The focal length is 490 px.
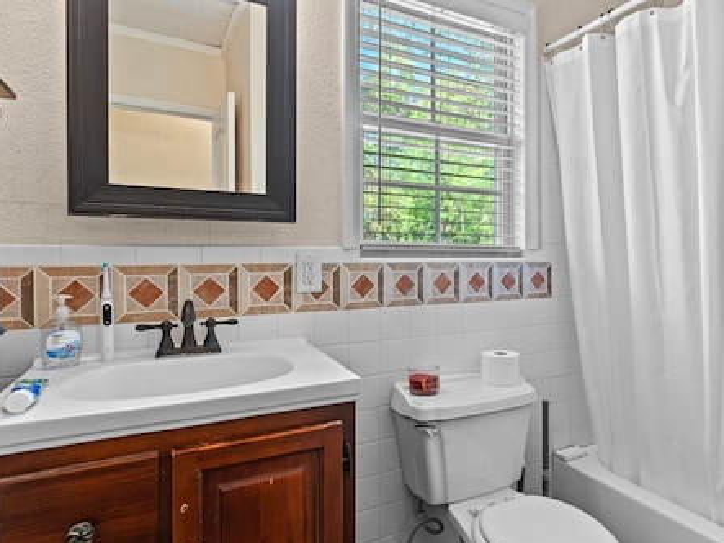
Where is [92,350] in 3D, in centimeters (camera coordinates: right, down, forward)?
(-68, 20, 135)

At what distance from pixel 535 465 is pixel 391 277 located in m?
0.99

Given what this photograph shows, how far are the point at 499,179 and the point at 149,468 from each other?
1523 millimetres

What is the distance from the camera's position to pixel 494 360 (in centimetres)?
163

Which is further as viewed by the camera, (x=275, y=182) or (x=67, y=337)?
(x=275, y=182)

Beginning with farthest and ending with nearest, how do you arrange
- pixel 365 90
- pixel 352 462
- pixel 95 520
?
pixel 365 90 > pixel 352 462 > pixel 95 520

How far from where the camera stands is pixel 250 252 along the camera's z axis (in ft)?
4.86

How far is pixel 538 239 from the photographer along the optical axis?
1.90 metres

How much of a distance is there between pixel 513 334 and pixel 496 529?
74 centimetres

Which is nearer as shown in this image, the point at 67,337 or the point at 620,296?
the point at 67,337

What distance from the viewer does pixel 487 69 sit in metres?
1.85

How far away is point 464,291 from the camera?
1779 millimetres

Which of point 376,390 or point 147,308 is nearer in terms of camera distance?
point 147,308

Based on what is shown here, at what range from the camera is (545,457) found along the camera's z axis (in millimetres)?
1862

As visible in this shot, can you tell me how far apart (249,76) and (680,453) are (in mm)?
1767

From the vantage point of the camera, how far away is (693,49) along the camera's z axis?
132 centimetres

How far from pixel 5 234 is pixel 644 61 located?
1898 mm

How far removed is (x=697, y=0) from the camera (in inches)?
50.9

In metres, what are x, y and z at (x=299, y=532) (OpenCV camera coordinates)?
(-0.13, 0.55, 1.07)

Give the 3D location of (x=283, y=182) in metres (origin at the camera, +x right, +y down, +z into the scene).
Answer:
(-0.22, -0.26, 1.47)

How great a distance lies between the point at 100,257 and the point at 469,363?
122 cm

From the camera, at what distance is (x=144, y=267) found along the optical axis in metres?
1.38

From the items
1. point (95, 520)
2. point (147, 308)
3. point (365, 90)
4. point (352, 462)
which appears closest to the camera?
point (95, 520)
